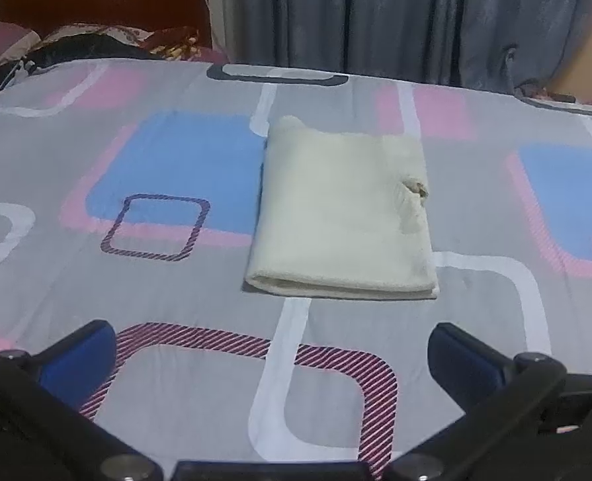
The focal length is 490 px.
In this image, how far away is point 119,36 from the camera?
1.429 m

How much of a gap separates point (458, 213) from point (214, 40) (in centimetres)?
137.9

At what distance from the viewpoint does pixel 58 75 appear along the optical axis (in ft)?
2.669

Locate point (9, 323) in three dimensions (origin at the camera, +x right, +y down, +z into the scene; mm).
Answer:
(-286, 88, 428)

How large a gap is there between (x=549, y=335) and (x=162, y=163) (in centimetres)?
51.3

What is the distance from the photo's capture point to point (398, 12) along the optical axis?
58.49 inches

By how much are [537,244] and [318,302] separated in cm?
27.0

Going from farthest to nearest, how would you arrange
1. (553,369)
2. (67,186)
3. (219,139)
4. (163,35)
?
(163,35), (219,139), (67,186), (553,369)

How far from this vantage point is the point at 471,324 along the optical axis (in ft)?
1.459

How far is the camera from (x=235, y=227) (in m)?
0.550

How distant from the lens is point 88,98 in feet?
2.474

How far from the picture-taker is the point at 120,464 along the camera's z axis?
0.061 meters

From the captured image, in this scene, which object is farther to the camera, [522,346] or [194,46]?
[194,46]

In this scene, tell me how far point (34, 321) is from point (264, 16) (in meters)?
1.396

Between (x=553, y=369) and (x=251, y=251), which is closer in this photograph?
(x=553, y=369)

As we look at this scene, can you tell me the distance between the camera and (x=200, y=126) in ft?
2.326

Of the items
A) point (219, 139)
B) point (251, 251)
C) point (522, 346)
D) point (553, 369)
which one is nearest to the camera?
point (553, 369)

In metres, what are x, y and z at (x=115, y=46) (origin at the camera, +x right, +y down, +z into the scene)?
(-0.517, -0.552, 1.263)

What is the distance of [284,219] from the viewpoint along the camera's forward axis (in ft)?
1.620

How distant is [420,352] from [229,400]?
0.172 m

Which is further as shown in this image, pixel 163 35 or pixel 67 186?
pixel 163 35

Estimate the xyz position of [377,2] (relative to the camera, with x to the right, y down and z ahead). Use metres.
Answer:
(0.274, -0.776, 1.463)

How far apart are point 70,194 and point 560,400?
0.602 meters
